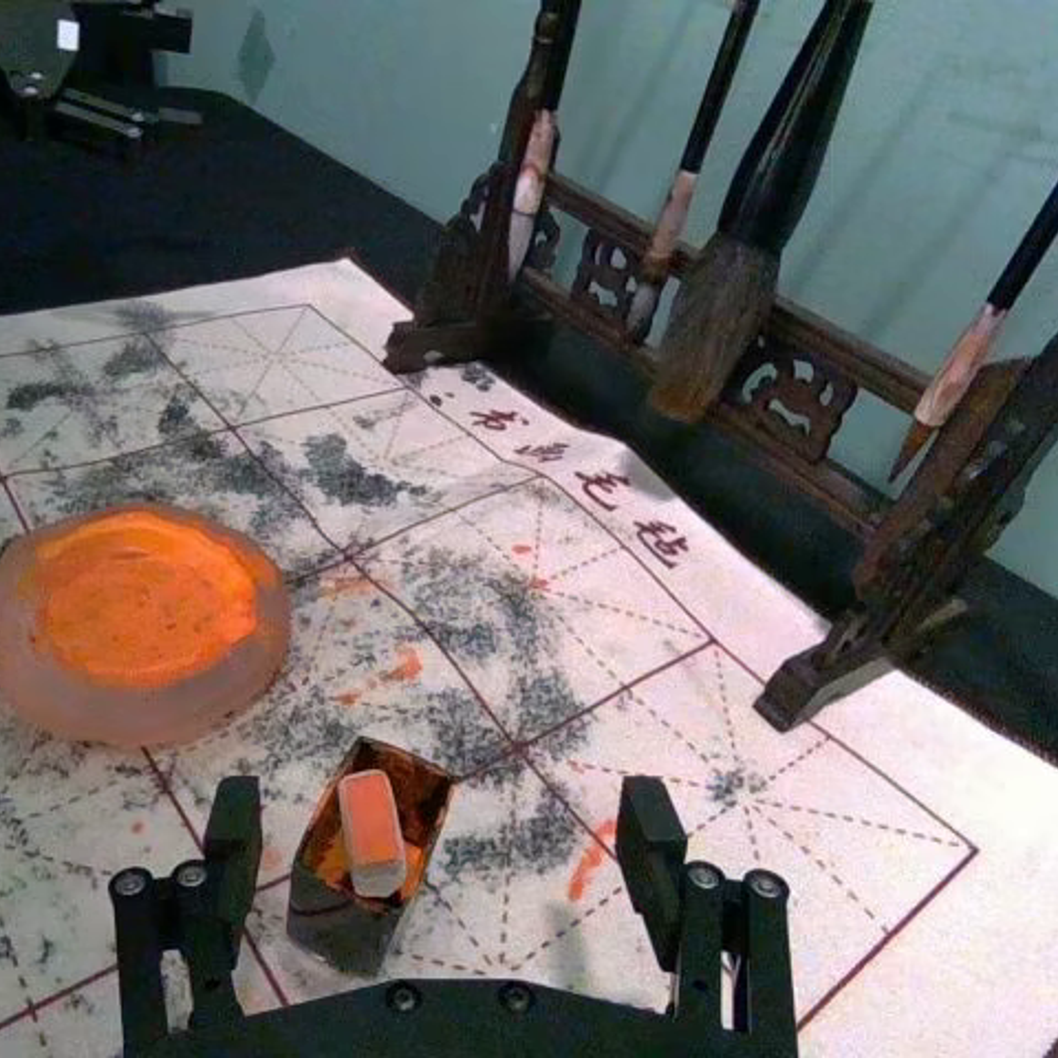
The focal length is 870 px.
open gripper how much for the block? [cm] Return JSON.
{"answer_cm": 1.1}

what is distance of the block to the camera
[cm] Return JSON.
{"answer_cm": 16.3}

